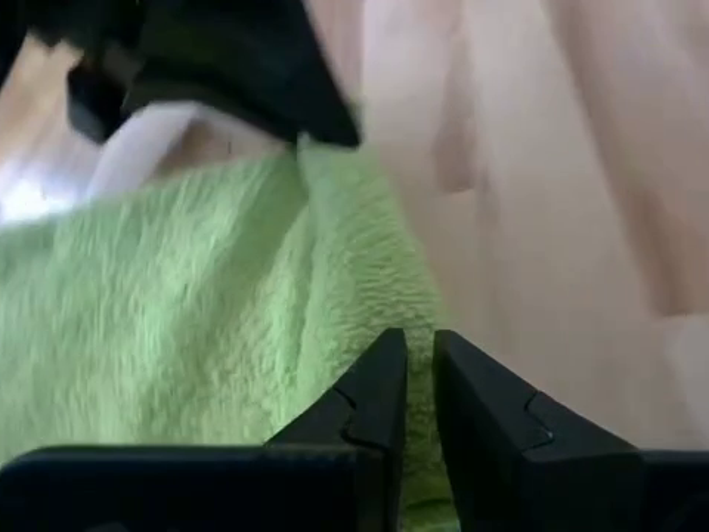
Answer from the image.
the surface at (333, 152) z distance from camera - 18.5 cm
which nearer the surface at (547, 362) or the surface at (293, 308) - the surface at (547, 362)
estimated depth of the surface at (223, 436) - 14.2 cm
distance the surface at (223, 436) to the surface at (694, 278) - 14.4 cm
the surface at (276, 129) vs the surface at (290, 25) farther - the surface at (276, 129)
camera range to the surface at (694, 278) - 13.0 cm
